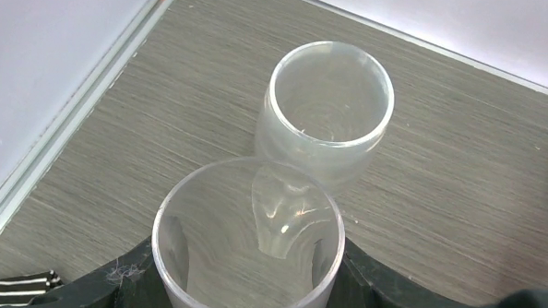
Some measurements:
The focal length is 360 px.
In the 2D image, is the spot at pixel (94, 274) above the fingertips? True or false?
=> False
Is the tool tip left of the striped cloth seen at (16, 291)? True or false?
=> False
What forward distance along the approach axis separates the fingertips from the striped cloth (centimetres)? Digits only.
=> 4
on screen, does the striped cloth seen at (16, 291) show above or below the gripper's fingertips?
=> Below
